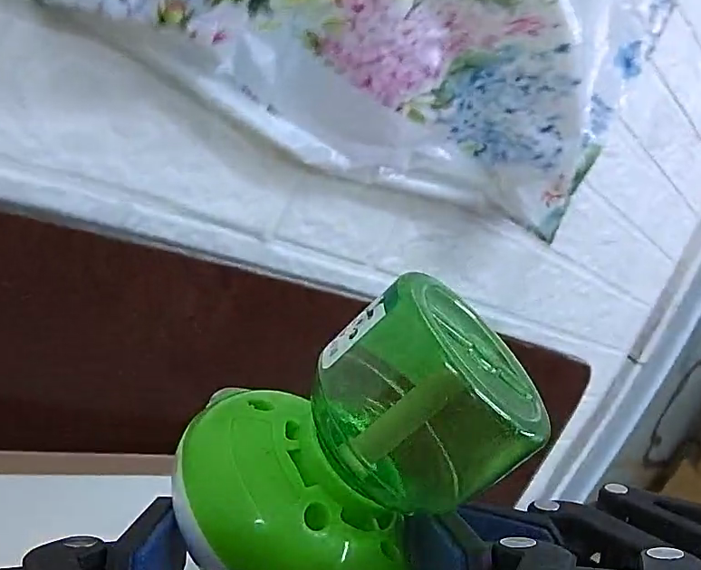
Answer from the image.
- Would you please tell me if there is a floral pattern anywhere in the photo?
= Yes, there is a floral pattern near the top of the photo.
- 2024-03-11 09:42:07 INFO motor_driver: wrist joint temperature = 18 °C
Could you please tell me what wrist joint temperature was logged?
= 18 °C
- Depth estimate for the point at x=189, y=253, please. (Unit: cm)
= 37
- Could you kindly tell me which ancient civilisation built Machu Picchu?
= The Inca
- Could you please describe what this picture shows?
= A gripper holds a bright green device with a translucent green bottle attached, in front of a dark brown board, a white tiled surface and a floral-patterned item in clear plastic.
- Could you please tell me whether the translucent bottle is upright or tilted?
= Tilted
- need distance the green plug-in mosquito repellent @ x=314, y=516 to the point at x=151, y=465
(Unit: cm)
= 29
